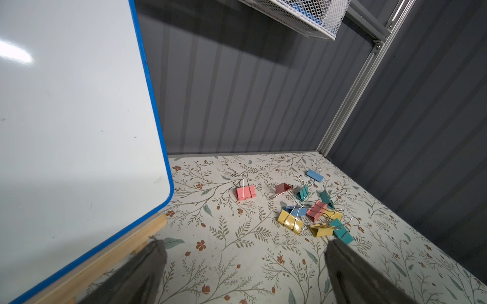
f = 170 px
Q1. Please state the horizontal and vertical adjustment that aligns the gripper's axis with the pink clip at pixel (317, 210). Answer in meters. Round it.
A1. Right: 0.17 m, down: 0.21 m.

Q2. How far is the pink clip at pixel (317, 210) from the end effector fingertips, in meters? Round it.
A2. 0.36 m.

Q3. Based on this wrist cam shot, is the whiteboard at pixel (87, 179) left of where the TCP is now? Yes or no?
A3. Yes.

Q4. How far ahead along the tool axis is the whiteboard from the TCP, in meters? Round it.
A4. 0.06 m.

